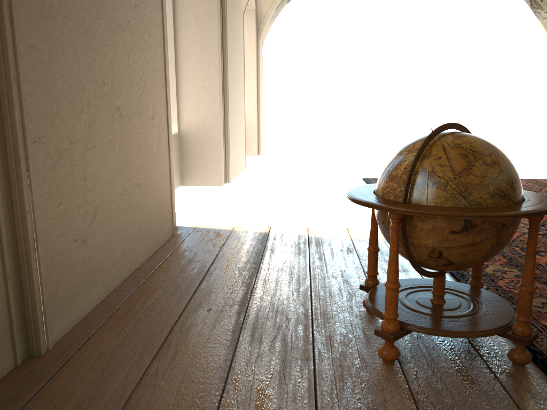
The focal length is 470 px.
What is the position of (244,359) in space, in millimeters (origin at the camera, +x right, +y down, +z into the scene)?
(-181, 905, 2951)

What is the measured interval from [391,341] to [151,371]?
144 cm

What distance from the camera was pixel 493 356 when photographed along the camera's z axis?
2.98 meters

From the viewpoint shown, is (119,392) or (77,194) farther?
(77,194)

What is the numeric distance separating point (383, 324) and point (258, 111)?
15.9 meters

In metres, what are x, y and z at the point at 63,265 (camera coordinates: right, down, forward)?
(-1.45, 0.35, 3.27)

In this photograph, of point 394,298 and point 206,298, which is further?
point 206,298

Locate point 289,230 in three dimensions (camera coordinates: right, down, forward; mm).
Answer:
(215, 217, 6251)

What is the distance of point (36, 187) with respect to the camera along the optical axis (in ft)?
9.60

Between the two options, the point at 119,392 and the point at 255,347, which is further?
the point at 255,347

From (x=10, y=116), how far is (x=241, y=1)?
1061 centimetres

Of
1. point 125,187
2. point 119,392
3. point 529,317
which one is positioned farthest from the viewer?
point 125,187

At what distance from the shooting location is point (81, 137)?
353 centimetres

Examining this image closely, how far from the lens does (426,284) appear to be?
11.7 ft

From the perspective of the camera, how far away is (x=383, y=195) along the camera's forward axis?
2.97 metres

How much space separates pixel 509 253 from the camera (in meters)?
5.11

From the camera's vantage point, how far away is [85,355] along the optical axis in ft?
9.85

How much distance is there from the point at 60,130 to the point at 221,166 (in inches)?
276

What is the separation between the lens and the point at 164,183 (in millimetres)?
5645

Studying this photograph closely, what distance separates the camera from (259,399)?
8.33ft

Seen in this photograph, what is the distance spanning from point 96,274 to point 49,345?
2.70ft

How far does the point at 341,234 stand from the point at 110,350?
142 inches

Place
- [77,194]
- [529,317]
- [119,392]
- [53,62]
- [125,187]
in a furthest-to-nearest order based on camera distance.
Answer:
1. [125,187]
2. [77,194]
3. [53,62]
4. [529,317]
5. [119,392]
